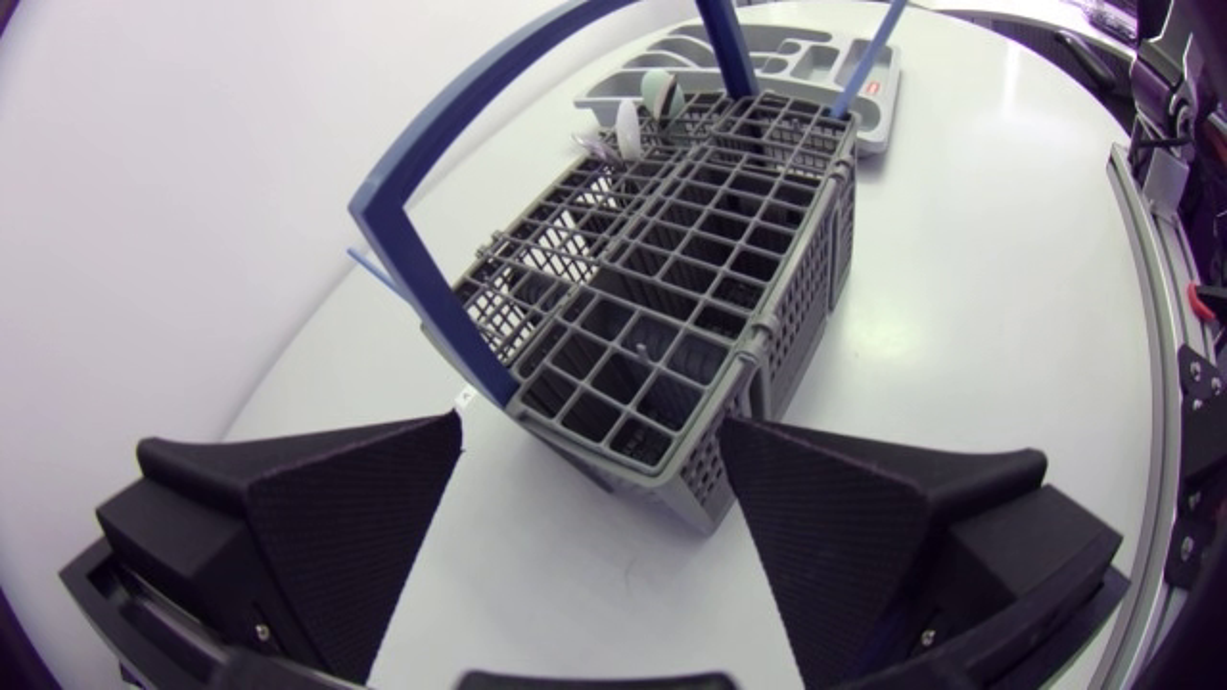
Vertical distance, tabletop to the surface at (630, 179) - 120 mm.
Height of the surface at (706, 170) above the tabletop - 120 mm.
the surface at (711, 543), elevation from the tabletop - 0 mm.
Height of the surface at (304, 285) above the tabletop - 36 mm.
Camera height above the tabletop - 237 mm.
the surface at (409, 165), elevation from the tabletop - 206 mm.
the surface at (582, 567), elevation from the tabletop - 0 mm.
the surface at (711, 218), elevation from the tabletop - 118 mm.
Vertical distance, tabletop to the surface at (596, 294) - 121 mm.
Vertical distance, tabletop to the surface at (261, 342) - 33 mm.
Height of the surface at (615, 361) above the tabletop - 115 mm.
